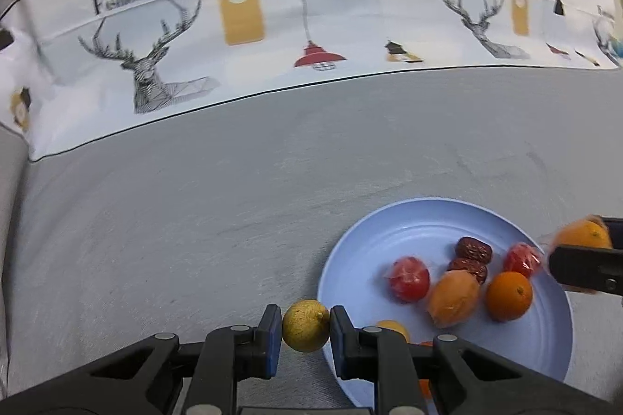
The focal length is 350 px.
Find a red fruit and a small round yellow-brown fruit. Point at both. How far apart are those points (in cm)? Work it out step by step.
Red fruit: pixel (409, 276), depth ≈ 23.1 cm
Small round yellow-brown fruit: pixel (306, 324), depth ≈ 14.3 cm
Difference in the image plane ≈ 7.1 cm
Depth difference = 23.1 − 14.3 = 8.8 cm
Straight-line distance = √(difference in the image plane² + depth difference²) = √(7.1² + 8.8²) = 11.3 cm
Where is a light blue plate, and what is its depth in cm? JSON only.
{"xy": [424, 228], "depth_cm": 27.4}
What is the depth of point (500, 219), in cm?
26.1
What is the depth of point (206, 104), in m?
0.410
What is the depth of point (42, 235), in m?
0.279
